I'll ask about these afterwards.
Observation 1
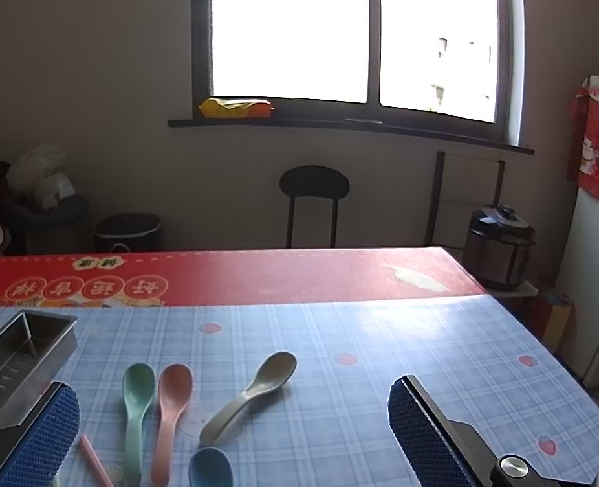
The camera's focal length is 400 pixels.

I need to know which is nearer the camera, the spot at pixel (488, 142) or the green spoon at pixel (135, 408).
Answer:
the green spoon at pixel (135, 408)
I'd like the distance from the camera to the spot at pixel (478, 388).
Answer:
42.7 centimetres
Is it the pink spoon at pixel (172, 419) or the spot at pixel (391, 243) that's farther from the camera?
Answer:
the spot at pixel (391, 243)
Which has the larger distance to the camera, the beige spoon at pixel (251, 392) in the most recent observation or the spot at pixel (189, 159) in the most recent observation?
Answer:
the spot at pixel (189, 159) in the most recent observation
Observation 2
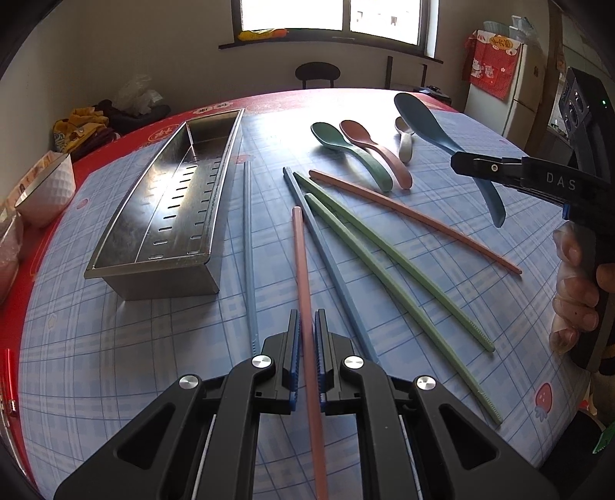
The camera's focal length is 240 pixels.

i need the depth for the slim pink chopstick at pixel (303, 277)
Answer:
14.6 centimetres
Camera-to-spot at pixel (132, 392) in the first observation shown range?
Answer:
36.4 centimetres
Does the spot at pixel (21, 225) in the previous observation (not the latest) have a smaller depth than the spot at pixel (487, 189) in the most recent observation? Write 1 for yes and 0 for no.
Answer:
0
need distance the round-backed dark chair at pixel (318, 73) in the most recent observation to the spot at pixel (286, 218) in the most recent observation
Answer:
124.8 centimetres
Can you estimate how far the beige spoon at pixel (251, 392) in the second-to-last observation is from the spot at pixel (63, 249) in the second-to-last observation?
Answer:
117.1 centimetres
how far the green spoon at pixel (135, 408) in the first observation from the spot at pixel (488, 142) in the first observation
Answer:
167.2 centimetres
